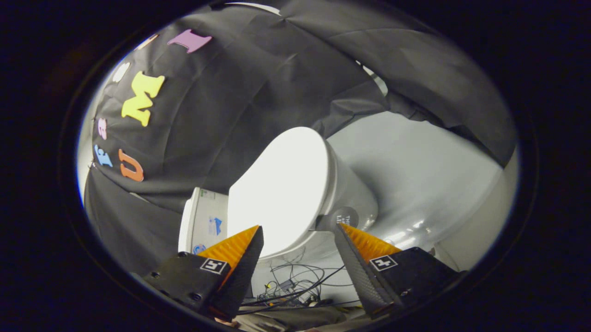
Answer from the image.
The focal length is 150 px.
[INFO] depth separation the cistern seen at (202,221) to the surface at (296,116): 51.0 cm
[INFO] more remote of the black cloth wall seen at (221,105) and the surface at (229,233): the black cloth wall seen at (221,105)
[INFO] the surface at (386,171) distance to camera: 54.2 cm
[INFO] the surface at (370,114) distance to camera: 78.1 cm
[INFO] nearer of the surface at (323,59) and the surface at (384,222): the surface at (384,222)
